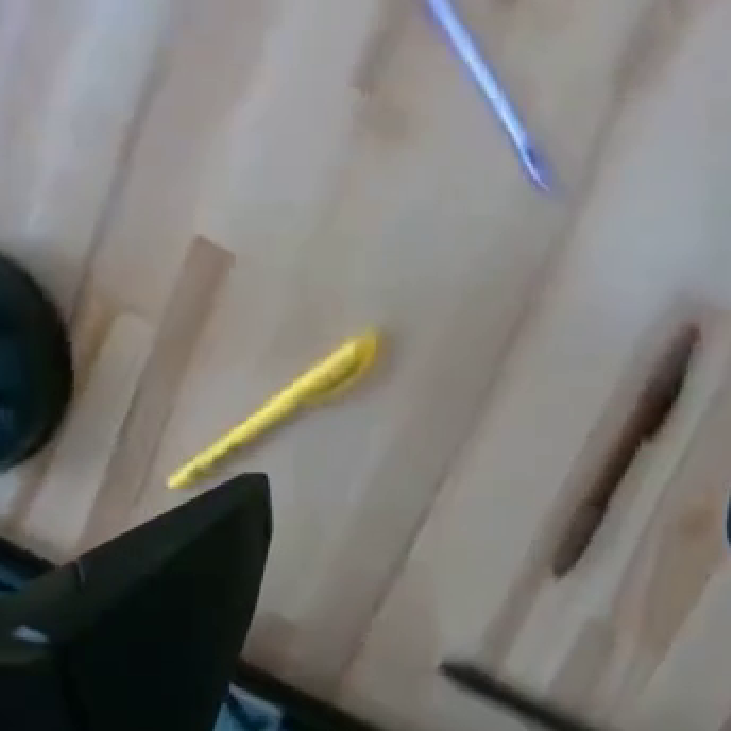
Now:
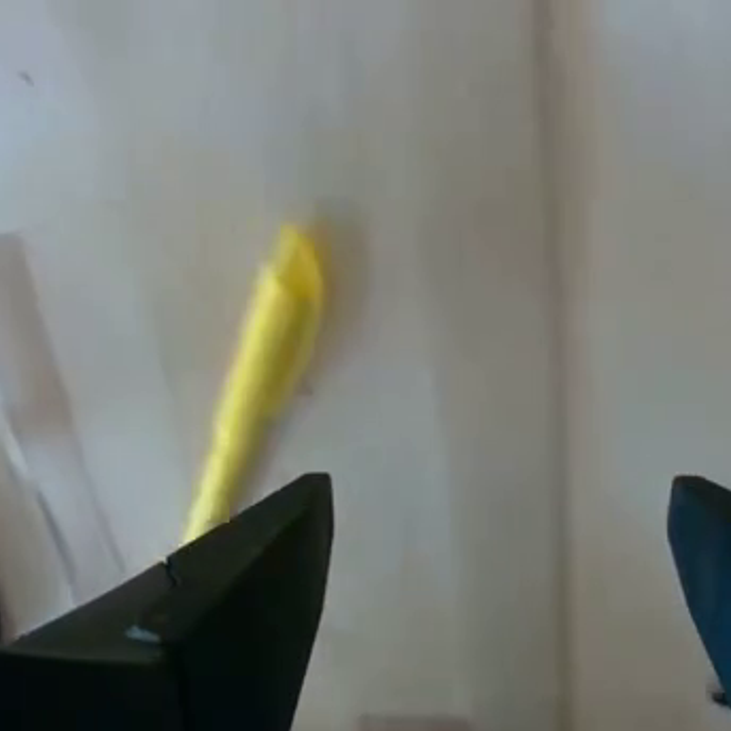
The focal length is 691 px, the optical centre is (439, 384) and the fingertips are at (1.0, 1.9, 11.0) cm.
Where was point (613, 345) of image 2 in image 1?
[483, 459]
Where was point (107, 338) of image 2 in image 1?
[246, 325]
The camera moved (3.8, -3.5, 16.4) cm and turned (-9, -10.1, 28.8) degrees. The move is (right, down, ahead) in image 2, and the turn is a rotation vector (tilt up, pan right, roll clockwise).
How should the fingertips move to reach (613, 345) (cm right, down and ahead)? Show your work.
Same point in image 1: (483, 459)
Lens distortion: small
Corrected for the turn = (483, 459) rotated by (9, 10.1, -28.8) degrees = (608, 293)
Shift in y = 293 - 345 = -52 px
Pixels from centre = 293 - 384 = -91 px
Depth = (focal length * move down - pixels from centre * move ahead) / shift = (691 * (-3.5) - (-91) * 16.4) / (-52) = (-2418.5 - (-1492.4)) / (-52) = -926.1 / (-52) = 17.8 cm
Right of the camera = (x - centre x) * depth / focal length = (613 - 439) * 17.8 / 691 = 4.5 cm
Down from the camera = (y - centre y) * depth / focal length = (345 - 384) * 17.8 / 691 = -1.0 cm
Offset = (right, down, depth) - fingertips = (4.5, -1.0, 17.8) - (1.0, 1.9, 11.0) = (3.5, -2.9, 6.8) cm
Would the fingertips close on that exact spot? no
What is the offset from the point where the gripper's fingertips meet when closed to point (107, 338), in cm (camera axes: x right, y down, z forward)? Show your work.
Same point in image 1: (246, 325)
Lens distortion: small
Corrected for the turn = (246, 325) rotated by (9, 10.1, -28.8) degrees = (335, 292)
Shift in x = 335 - 107 = 228 px
Pixels from centre = 335 - 439 = -104 px
Depth = (focal length * move right - pixels from centre * move ahead) / shift = (691 * 3.8 - (-104) * 16.4) / 228 = (2625.8 - (-1705.6)) / 228 = 4331.4 / 228 = 19.0 cm
Right of the camera = (x - centre x) * depth / focal length = (107 - 439) * 19.0 / 691 = -9.1 cm
Down from the camera = (y - centre y) * depth / focal length = (338 - 384) * 19.0 / 691 = -1.3 cm
Offset = (right, down, depth) - fingertips = (-9.1, -1.3, 19.0) - (1.0, 1.9, 11.0) = (-10.1, -3.2, 8.0) cm
Would the fingertips close on that exact spot? no
